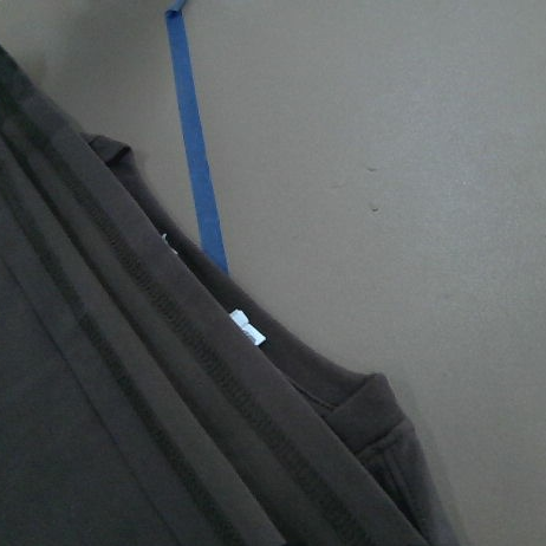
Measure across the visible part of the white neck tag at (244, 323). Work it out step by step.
Real size: about 1.9 cm
Edges: (233, 311), (262, 344)
Apparent size = sqrt((262 - 233)^2 + (344 - 311)^2) = 44 px
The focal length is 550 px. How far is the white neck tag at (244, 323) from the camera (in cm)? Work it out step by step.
Distance from the camera = focal length * real size / apparent size = 550 * 1.9 / 44 = 23.8 cm
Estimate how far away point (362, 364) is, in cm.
21.5
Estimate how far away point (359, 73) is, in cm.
27.5
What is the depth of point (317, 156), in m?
0.258
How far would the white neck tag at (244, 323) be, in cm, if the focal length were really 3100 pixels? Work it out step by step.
Distance from the camera = focal length * real size / apparent size = 3100 * 1.9 / 44 = 133.9 cm
